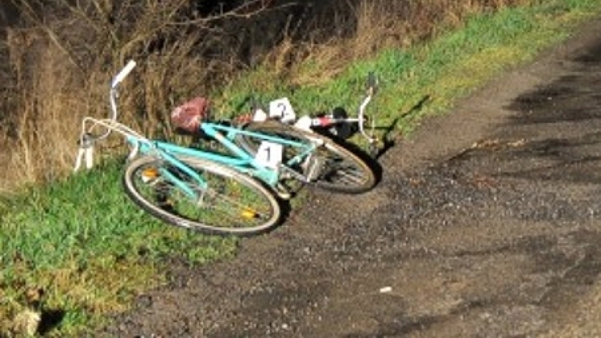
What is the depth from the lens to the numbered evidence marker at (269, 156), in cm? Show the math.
Edges: (255, 154), (282, 154)
Physical span across the line of sight ≈ 18.0 cm
Apparent span = 282 − 255 = 27 px
Focal length ≈ 980 px
Distance = focal length × physical span ÷ apparent span = 980 × 18.0 ÷ 27 = 653.3 cm
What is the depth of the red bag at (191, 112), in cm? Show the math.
Edges: (170, 114), (205, 114)
Physical span across the line of sight ≈ 24.3 cm
Apparent span = 205 − 170 = 35 px
Distance = focal length × physical span ÷ apparent span = 980 × 24.3 ÷ 35 = 680.4 cm
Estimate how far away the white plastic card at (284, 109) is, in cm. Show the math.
Edges: (268, 113), (296, 113)
Physical span across the line of sight ≈ 19.3 cm
Apparent span = 296 − 268 = 28 px
Distance = focal length × physical span ÷ apparent span = 980 × 19.3 ÷ 28 = 675.5 cm
